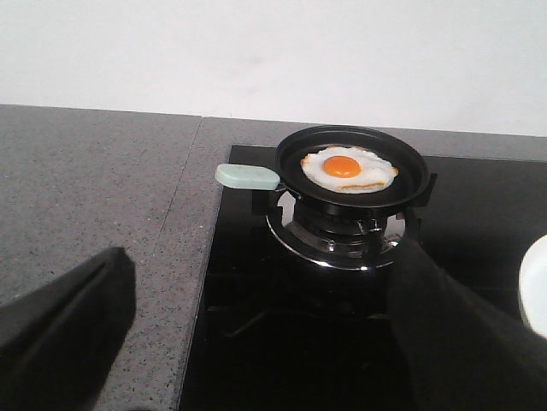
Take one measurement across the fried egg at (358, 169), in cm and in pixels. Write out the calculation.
Physical span ~ 10.7 cm
Edges: (301, 167), (398, 172)
Span in the image = sqrt((398 - 301)**2 + (172 - 167)**2) = 97 px
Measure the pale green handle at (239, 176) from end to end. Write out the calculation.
Physical span ~ 6.3 cm
Edges: (215, 174), (280, 180)
Span in the image = sqrt((280 - 215)**2 + (180 - 174)**2) = 65 px
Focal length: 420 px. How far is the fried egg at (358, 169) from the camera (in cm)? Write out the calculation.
Distance from the camera = focal length * physical span / span in the image = 420 * 10.7 / 97 = 46.3 cm
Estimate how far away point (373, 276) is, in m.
0.43
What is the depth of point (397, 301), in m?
0.10
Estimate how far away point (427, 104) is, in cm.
70.7
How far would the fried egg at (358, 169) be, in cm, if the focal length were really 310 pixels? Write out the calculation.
Distance from the camera = focal length * physical span / span in the image = 310 * 10.7 / 97 = 34.2 cm
